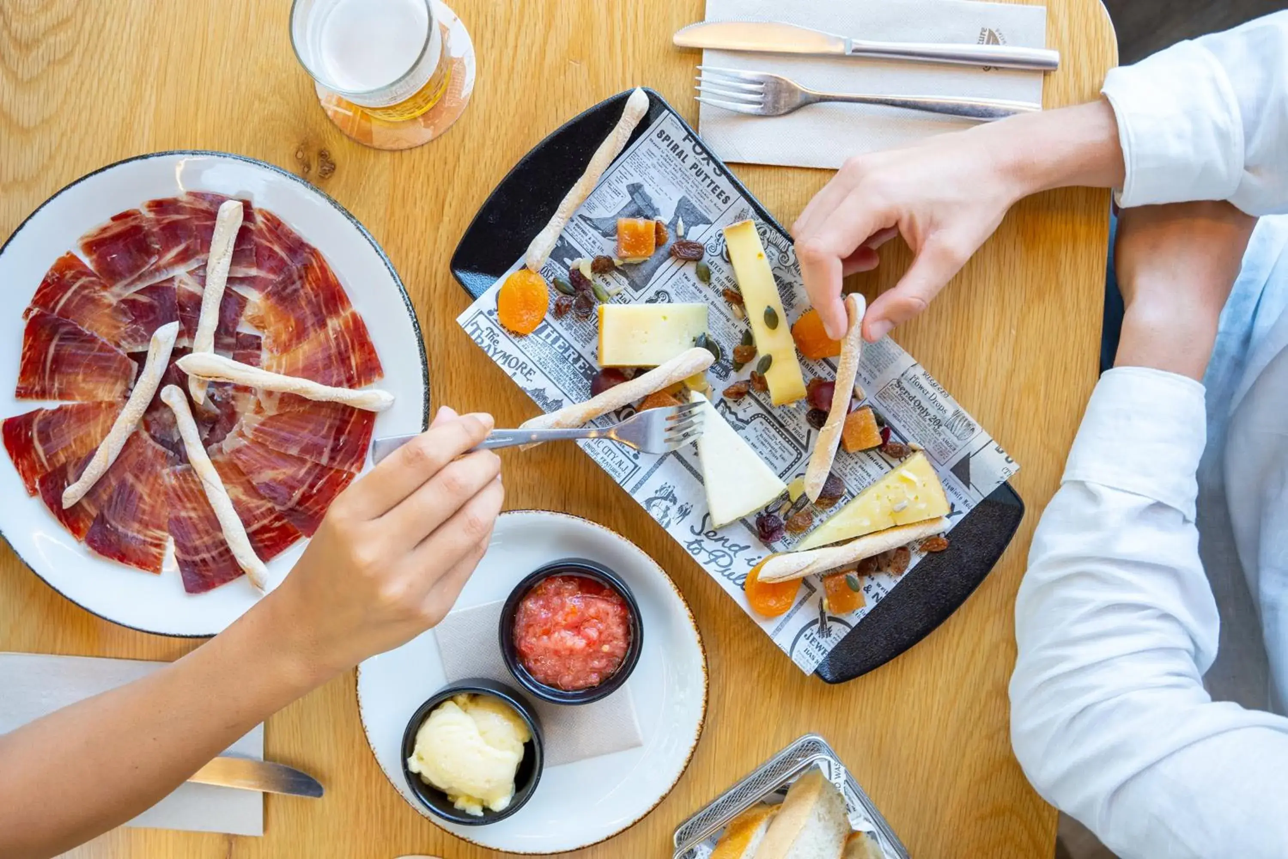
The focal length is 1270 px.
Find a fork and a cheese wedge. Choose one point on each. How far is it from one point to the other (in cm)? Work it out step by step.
Fork: at (797, 97), depth ≈ 72.2 cm
Cheese wedge: at (757, 315), depth ≈ 72.8 cm
Offset in the image plane ≈ 12.5 cm
Depth offset = 72.8 - 72.2 = 0.6 cm
Distance = √(offset in the image plane² + depth offset²) = √(12.5² + 0.6²) = 12.5 cm
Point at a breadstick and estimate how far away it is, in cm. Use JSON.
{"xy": [281, 383], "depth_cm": 71.4}
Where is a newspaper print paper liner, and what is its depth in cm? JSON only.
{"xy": [763, 425], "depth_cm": 74.4}
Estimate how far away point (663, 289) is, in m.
0.741
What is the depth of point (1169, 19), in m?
0.989
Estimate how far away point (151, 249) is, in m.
0.723
